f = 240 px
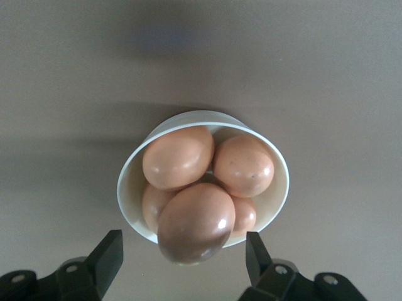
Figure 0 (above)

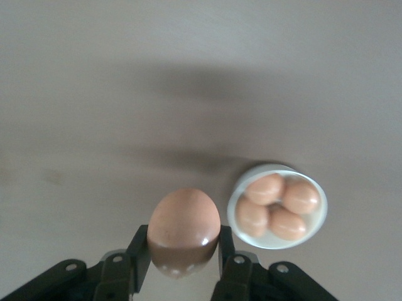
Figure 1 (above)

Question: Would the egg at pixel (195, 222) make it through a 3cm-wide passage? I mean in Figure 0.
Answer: Nope

